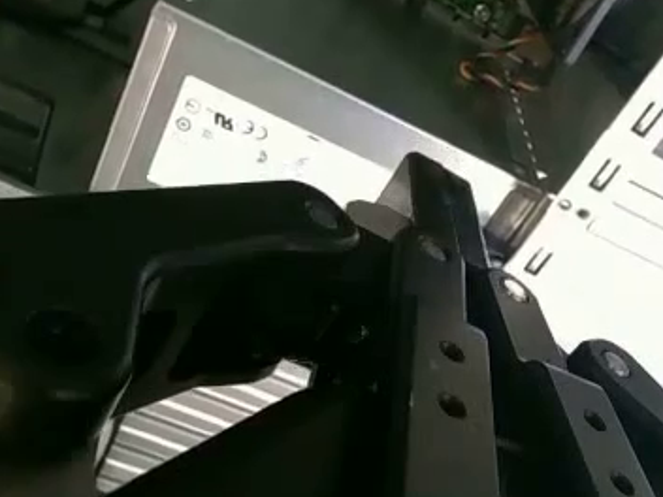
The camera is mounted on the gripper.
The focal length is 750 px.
(1) Check whether the spot at (609, 424) lies at a greater depth than the spot at (23, 401).
Solution: yes
(2) Check whether the spot at (102, 330) lies at a greater depth than the spot at (490, 155).
Solution: no
(3) Check whether the spot at (243, 10) lies at a greater depth than the spot at (526, 492).
Solution: yes
(4) What's the camera's distance to the spot at (611, 140) (cm)? Round it. Leave out the unit.
Solution: 22
